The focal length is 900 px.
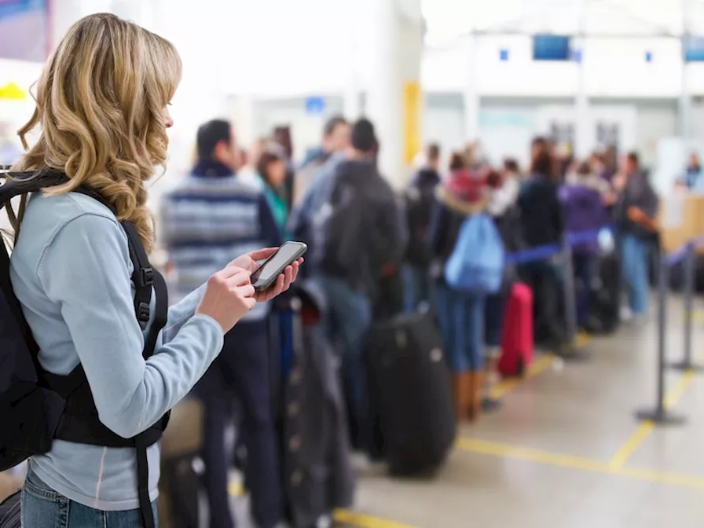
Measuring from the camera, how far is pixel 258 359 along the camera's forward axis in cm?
367

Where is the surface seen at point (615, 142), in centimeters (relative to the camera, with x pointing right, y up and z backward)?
(404, 186, -1357)

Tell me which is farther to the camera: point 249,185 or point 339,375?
point 339,375

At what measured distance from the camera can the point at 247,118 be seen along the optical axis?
9143 millimetres

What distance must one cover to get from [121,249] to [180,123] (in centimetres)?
564

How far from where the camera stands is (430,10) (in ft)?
30.3

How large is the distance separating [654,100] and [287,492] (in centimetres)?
1659

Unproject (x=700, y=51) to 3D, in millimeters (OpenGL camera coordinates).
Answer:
(4711, 2876, -11904)

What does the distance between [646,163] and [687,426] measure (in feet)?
41.4

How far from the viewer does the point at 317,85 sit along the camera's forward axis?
8.53 m

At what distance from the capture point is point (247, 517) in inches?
164

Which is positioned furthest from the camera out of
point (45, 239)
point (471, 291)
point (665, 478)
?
point (471, 291)

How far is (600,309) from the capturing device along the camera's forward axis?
28.0ft

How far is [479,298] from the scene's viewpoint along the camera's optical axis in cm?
568

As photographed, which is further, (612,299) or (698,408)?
(612,299)

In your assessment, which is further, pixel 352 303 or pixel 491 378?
pixel 491 378

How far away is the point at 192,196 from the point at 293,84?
17.6 ft

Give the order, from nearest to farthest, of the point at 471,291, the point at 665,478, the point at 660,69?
the point at 665,478, the point at 471,291, the point at 660,69

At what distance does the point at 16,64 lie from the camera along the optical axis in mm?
3193

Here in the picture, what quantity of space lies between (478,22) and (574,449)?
7.83 metres

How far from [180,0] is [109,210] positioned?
5.85 metres

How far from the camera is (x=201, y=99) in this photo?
7.93 meters

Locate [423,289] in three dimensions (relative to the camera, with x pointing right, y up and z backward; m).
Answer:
(0.48, -0.17, -5.98)
